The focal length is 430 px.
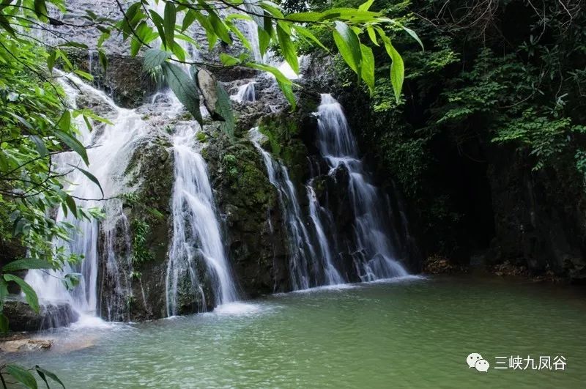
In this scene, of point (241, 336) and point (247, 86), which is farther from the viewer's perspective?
point (247, 86)

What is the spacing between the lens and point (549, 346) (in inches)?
202

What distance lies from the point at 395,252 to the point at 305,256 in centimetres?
305

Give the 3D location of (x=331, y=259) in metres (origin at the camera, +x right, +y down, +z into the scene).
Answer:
(0.92, 1.57, 10.35)

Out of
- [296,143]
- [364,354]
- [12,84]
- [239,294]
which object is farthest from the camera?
[296,143]

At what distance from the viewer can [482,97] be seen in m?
9.05

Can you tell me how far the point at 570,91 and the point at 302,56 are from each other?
8281 mm

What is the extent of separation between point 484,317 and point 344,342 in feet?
8.07

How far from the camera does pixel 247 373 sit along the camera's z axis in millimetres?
4559

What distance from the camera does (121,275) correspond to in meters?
7.39

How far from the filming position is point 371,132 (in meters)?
12.6

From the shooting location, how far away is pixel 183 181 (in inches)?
350

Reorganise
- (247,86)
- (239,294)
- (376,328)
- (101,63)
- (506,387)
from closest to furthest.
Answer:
(101,63) → (506,387) → (376,328) → (239,294) → (247,86)

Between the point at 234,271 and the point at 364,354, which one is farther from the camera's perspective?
the point at 234,271

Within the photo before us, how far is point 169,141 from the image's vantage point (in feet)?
31.5

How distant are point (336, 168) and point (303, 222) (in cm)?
217

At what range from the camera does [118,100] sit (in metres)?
12.8

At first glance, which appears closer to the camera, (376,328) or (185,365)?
(185,365)

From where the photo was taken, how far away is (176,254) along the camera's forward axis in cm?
798

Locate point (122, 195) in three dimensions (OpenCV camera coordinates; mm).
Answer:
(-1027, 9, 2600)

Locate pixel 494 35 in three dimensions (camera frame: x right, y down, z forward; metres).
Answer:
(4.56, -3.59, 9.74)

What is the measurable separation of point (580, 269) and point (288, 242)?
596cm

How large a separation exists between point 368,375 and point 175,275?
14.4 ft
